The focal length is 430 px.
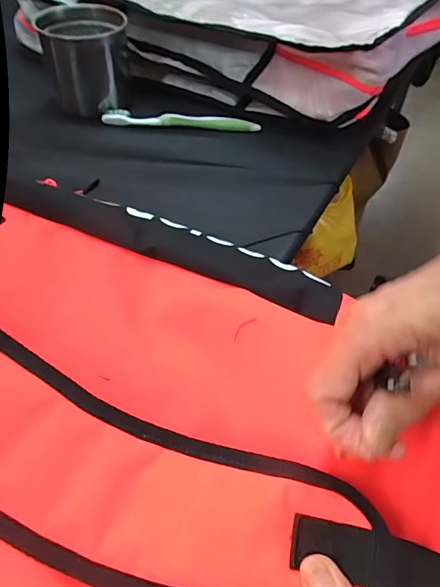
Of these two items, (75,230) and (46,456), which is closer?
(46,456)

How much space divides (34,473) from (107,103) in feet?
1.432

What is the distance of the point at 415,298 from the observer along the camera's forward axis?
203mm

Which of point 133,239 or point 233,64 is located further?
point 233,64

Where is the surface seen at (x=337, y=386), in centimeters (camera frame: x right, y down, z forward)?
(5.5, 4.3, 20.2)

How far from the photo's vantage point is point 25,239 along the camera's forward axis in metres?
0.341

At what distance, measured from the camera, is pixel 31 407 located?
0.245 metres

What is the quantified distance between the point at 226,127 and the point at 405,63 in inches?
10.71

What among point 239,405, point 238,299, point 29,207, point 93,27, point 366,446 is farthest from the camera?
point 93,27

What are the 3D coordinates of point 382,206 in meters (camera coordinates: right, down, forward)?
(0.676, -0.362, 1.794)

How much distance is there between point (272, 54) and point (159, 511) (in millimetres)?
490

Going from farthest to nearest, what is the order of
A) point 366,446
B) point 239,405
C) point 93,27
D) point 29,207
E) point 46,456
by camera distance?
point 93,27 → point 29,207 → point 239,405 → point 46,456 → point 366,446

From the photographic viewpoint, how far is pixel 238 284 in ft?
1.093

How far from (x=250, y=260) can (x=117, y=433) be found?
0.565ft

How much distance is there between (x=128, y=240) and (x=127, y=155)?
0.170 metres

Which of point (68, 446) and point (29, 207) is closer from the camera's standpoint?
point (68, 446)

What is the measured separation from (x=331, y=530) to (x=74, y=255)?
0.254 metres

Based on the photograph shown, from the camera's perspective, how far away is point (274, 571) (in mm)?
210

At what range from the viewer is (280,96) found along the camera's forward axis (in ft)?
1.627

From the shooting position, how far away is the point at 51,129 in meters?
0.516

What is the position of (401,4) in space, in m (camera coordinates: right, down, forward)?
(0.212, -0.337, 0.505)

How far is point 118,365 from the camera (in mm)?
292

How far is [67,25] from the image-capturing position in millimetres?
511
